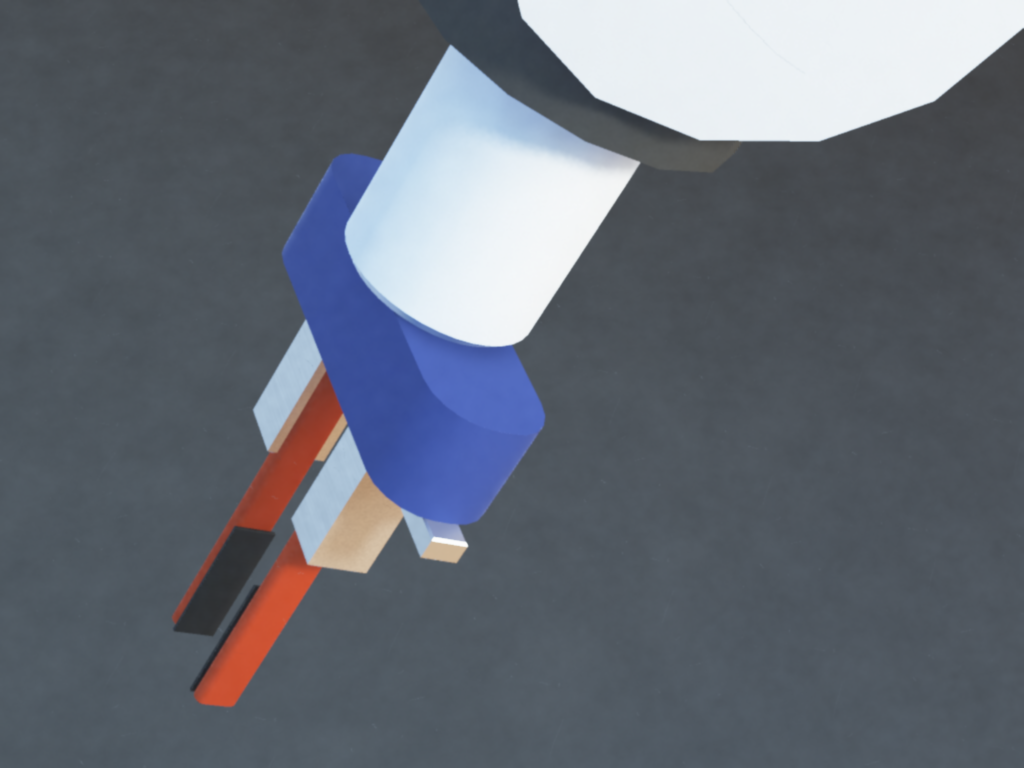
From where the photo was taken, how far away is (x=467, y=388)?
0.43m

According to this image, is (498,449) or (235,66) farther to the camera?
(235,66)

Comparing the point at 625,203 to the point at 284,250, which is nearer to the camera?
the point at 284,250

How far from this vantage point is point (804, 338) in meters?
2.07

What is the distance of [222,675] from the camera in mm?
498

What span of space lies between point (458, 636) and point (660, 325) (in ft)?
1.44

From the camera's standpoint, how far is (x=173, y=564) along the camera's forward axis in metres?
1.85

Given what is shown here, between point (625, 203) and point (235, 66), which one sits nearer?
point (625, 203)

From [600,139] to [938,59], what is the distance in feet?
0.21

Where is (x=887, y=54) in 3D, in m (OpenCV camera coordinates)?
(0.068, -0.060, 0.376)

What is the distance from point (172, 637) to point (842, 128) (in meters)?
1.48

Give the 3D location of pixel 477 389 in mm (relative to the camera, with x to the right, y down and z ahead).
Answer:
(-7, 1, 432)

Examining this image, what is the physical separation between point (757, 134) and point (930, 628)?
1.48 m

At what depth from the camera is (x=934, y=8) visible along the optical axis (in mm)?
369

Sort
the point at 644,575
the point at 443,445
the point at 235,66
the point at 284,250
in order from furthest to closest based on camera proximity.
the point at 235,66
the point at 644,575
the point at 284,250
the point at 443,445

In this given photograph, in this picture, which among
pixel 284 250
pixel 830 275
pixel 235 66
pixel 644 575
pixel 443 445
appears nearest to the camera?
pixel 443 445

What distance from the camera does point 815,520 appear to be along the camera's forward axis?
1.90m

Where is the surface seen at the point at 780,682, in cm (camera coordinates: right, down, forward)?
(22.9, 25.5, 176.9)

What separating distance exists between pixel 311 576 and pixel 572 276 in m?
1.65

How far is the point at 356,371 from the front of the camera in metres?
0.45

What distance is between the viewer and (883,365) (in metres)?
2.04

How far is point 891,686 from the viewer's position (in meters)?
1.77

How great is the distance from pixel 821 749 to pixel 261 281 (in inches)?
30.11
